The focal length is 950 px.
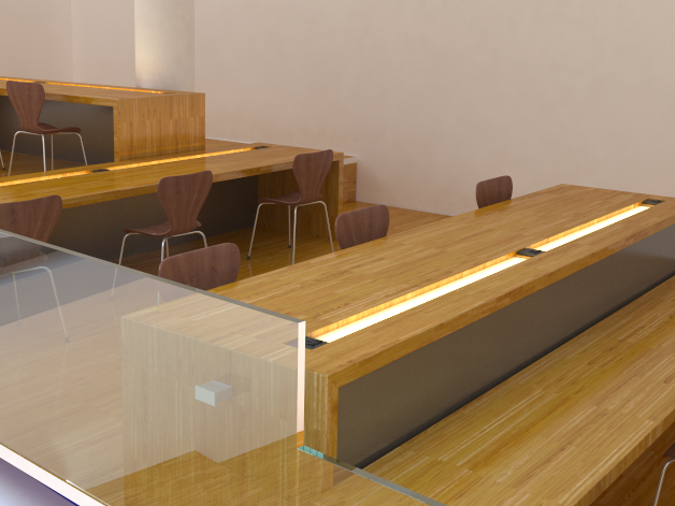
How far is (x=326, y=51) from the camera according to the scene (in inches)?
309

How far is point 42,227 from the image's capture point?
4.18 m

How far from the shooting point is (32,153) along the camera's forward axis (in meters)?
7.54

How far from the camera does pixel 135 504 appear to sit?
285 cm

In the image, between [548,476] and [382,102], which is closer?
[548,476]

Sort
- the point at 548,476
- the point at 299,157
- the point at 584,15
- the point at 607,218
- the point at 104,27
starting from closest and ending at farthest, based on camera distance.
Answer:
the point at 548,476, the point at 607,218, the point at 299,157, the point at 584,15, the point at 104,27

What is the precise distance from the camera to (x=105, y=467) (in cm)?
293

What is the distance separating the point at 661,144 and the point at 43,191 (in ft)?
13.1

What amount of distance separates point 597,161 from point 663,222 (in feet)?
7.57

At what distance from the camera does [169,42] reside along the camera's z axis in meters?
6.62

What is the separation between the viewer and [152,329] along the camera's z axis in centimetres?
266

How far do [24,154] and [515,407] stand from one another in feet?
18.6

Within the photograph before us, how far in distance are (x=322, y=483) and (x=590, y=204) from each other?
286cm

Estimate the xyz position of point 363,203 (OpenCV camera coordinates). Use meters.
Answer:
(0.22, -0.41, 7.85)

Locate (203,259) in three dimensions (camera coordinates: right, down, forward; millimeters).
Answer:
(-463, 22, 3294)

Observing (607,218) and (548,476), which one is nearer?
(548,476)

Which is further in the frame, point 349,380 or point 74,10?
point 74,10

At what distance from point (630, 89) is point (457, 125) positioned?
135cm

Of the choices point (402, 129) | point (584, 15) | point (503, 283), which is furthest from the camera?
point (402, 129)

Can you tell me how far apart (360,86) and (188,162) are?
2.35 metres

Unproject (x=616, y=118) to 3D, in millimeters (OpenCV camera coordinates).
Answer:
(1905, -920, 6525)

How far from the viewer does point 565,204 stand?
15.5 feet

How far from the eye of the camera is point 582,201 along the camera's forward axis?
4819 millimetres
